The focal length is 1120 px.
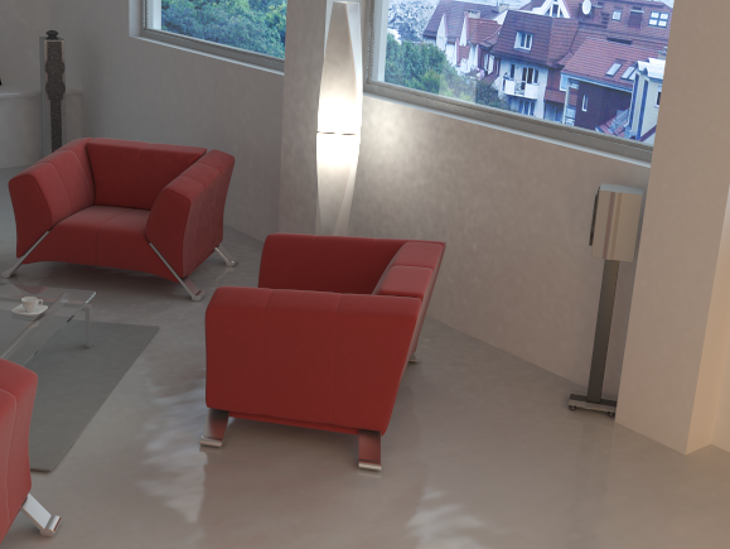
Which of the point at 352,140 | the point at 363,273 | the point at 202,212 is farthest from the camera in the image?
the point at 202,212

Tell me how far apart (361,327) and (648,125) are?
5.95 ft

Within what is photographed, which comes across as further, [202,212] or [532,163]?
[202,212]

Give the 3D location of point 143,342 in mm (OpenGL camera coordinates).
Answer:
(-1193, -366, -5976)

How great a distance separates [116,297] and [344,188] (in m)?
1.51

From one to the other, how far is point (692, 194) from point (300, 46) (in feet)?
9.47

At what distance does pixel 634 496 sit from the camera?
15.6 ft

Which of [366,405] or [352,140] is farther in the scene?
[352,140]

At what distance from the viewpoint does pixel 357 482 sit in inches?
185

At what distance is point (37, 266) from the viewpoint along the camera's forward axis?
708cm

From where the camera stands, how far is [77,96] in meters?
9.74

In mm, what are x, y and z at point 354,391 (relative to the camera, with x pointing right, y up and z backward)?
(-45, -505, -4828)

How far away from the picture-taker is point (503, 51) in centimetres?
604

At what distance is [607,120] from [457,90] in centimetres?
106

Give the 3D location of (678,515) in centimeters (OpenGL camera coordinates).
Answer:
(128, -98, -462)

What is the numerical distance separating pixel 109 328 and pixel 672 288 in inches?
118

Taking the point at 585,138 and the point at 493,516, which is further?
the point at 585,138

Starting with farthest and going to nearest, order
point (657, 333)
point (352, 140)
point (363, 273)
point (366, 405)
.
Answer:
point (352, 140), point (363, 273), point (657, 333), point (366, 405)

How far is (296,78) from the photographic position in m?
6.95

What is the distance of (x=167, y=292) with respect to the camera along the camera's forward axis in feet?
22.2

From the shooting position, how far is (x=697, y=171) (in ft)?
15.9

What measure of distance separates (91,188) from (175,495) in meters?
3.21

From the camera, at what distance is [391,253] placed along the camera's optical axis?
5.57m
